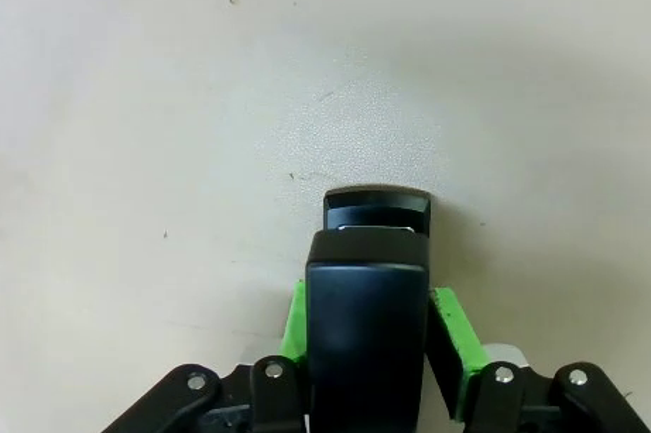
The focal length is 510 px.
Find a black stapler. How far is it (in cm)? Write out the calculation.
Location: (372, 277)
Edge pixels: (307, 332), (425, 332)
Span in the image = 425 - 307 = 118 px
Actual span: about 2.5 cm
Distance from the camera = focal length * actual span / span in the image = 510 * 2.5 / 118 = 10.8 cm
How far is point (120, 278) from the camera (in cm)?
19.7
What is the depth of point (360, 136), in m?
0.16
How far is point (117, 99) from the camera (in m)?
0.19
